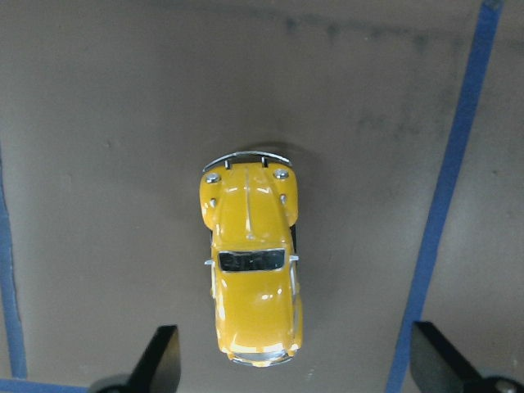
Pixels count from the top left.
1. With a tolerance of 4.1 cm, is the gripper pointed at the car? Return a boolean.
False
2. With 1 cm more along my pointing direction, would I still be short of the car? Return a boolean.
True
